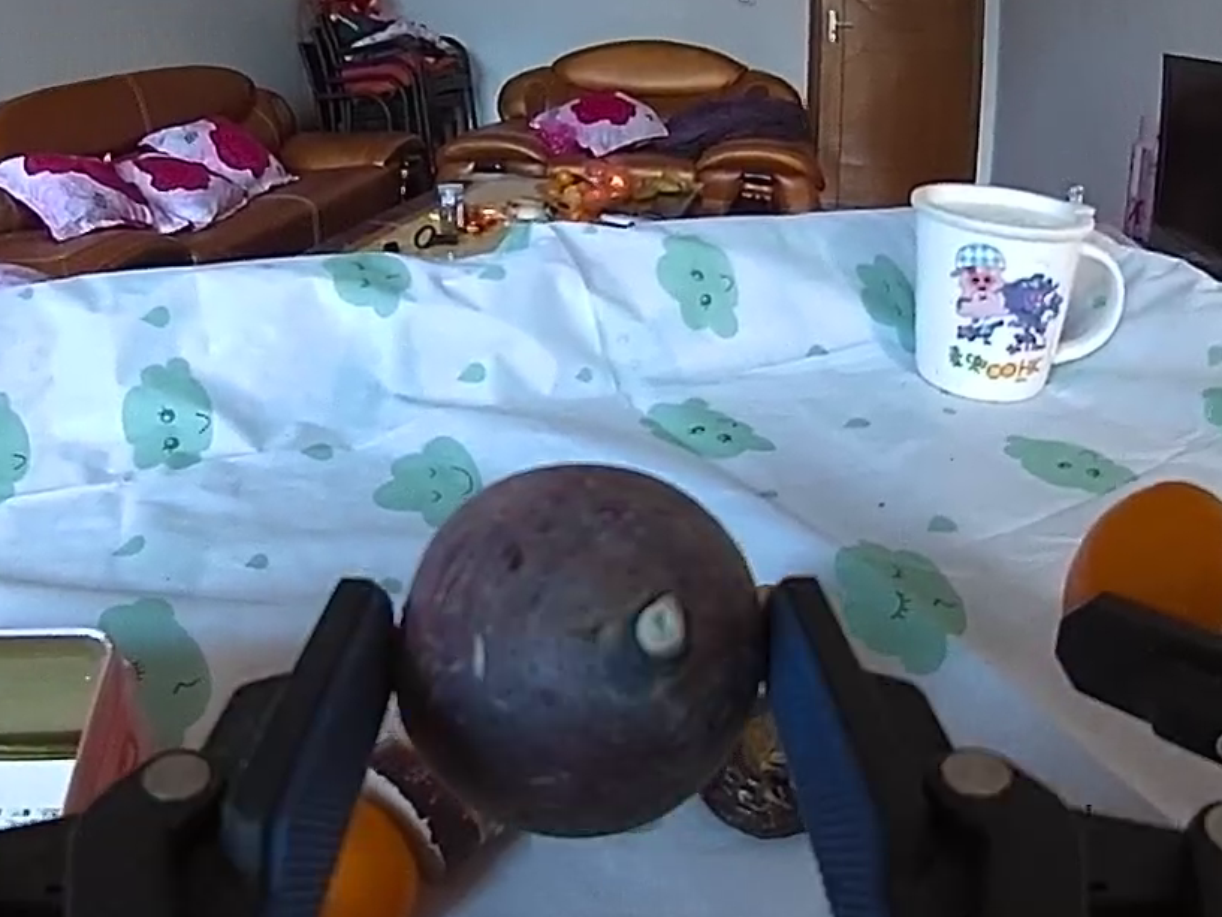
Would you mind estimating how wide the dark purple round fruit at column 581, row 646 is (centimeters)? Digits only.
4.5
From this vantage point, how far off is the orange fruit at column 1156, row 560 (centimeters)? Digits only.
13.3
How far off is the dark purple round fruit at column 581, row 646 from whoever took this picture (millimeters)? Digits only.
98
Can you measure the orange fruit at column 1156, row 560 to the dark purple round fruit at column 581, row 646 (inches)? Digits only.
4.2
